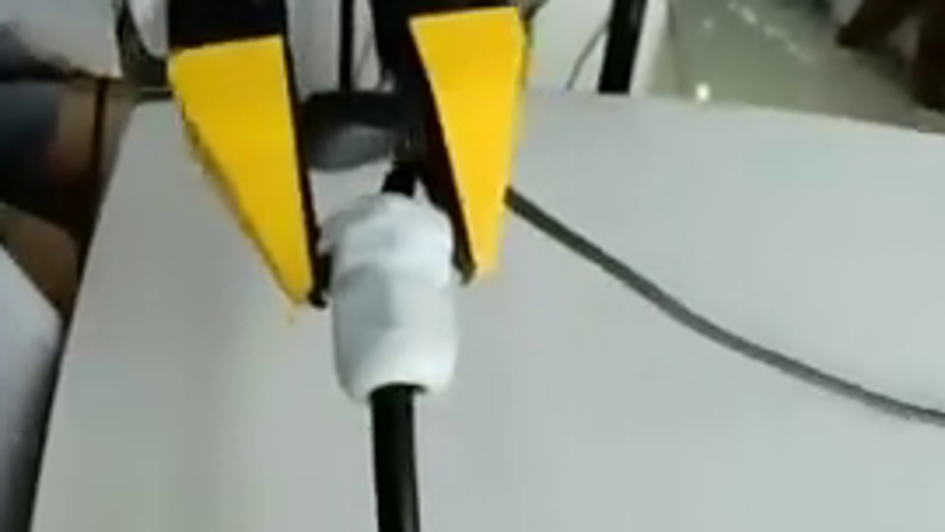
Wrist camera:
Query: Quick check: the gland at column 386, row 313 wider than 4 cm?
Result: no
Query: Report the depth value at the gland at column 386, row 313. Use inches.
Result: 4.4
